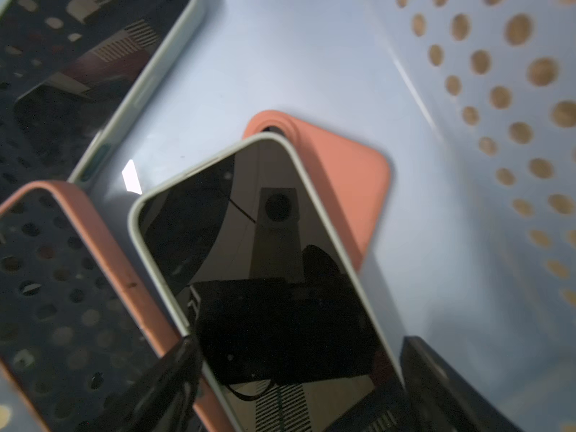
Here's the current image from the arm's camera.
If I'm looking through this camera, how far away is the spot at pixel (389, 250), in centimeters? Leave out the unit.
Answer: 12.7
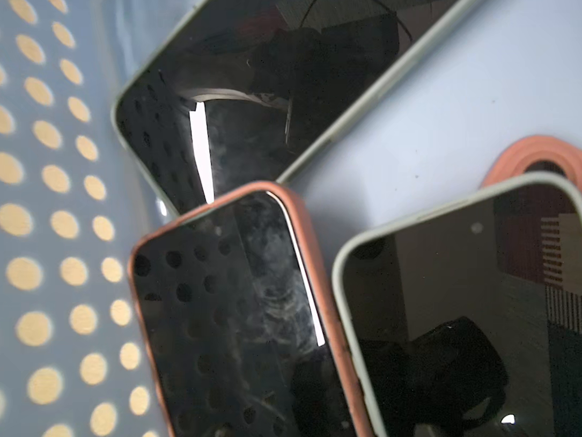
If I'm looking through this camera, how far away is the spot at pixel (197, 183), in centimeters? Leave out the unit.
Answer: 14.6
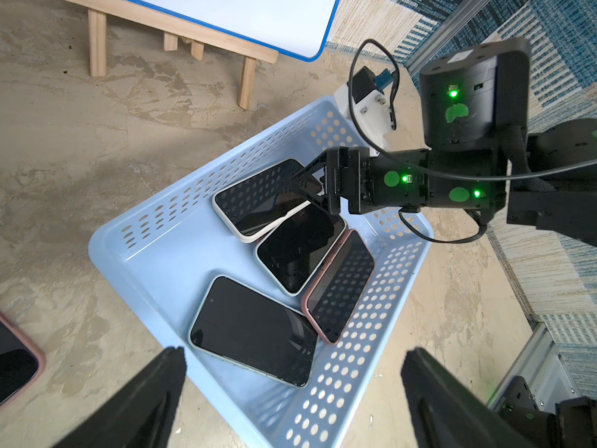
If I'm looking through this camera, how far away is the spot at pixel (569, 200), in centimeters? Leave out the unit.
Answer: 16.4
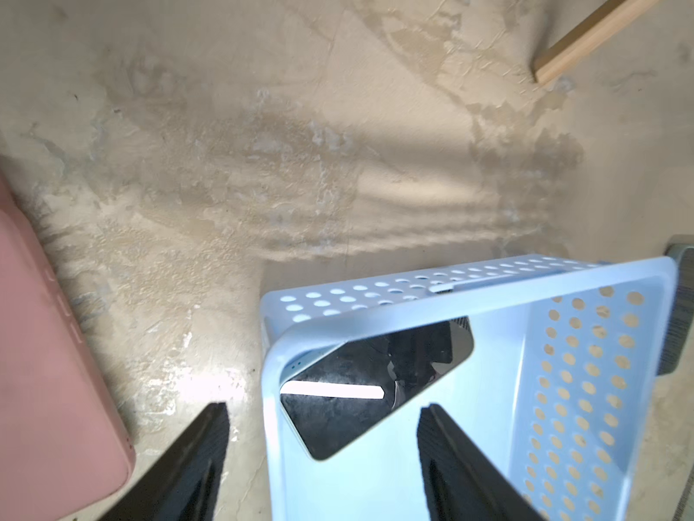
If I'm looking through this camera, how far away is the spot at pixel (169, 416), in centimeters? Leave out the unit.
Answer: 16.6
